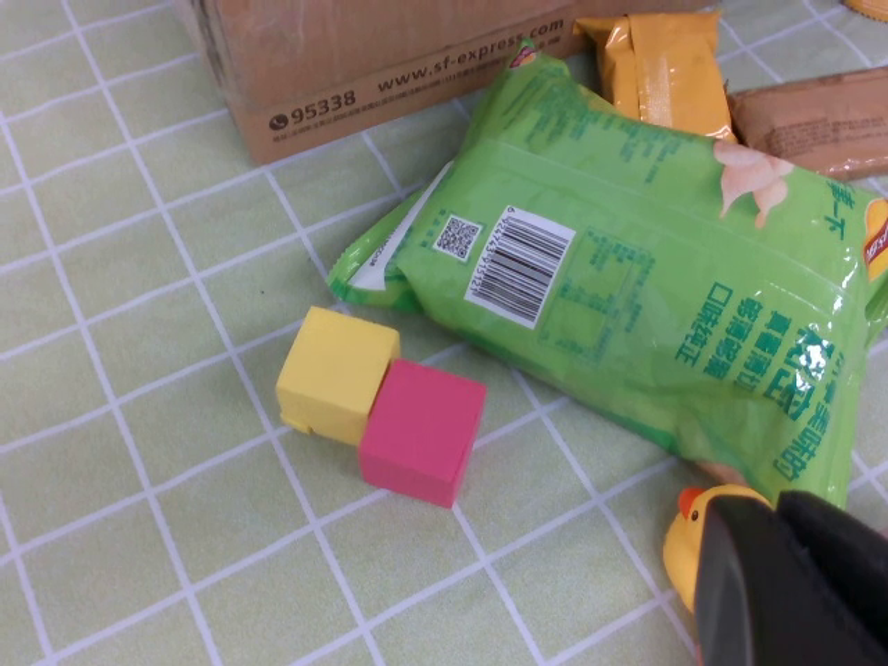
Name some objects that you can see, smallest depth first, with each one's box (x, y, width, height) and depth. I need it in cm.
- green snack bag: [330, 42, 558, 464]; 29.0 cm
- red cube: [359, 359, 127, 149]; 29.3 cm
- yellow rubber duck: [663, 484, 108, 129]; 29.5 cm
- yellow cube: [276, 307, 124, 140]; 30.5 cm
- brown cardboard box: [178, 0, 534, 162]; 34.8 cm
- orange snack packet: [577, 11, 158, 129]; 39.2 cm
- brown snack packet: [728, 67, 160, 113]; 40.0 cm

